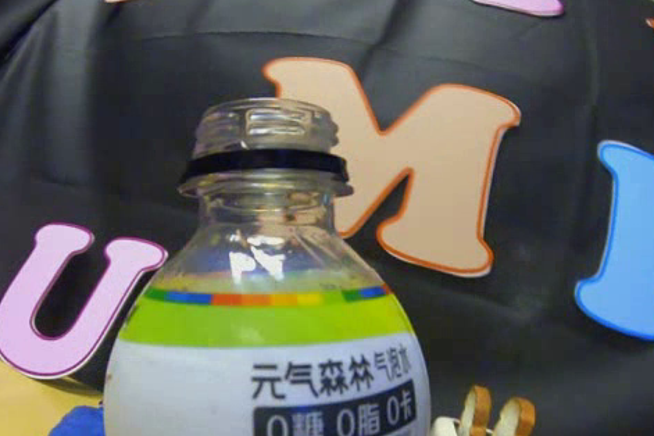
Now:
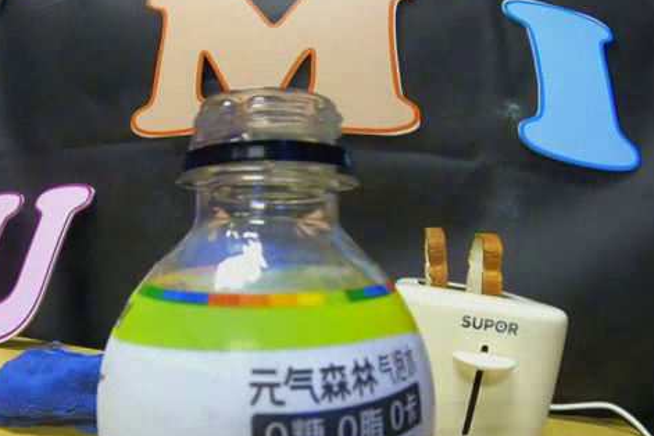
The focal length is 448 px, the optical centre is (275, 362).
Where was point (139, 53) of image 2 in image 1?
hidden
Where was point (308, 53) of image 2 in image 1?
[407, 173]
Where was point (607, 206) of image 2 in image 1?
[632, 372]
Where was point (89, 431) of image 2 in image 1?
out of view
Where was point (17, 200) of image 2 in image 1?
[86, 238]
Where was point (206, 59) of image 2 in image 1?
hidden
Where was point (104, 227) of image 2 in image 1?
hidden
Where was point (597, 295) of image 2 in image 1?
out of view
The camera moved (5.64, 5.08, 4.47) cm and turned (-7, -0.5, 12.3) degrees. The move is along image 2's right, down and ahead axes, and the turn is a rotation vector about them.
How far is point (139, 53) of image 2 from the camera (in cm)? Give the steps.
Same point in image 1: hidden, so can't triangulate
Depth: about 41.9 cm
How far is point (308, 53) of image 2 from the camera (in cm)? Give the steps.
Same point in image 1: (407, 173)
Lens distortion: too large to triangulate
Depth: about 36.4 cm
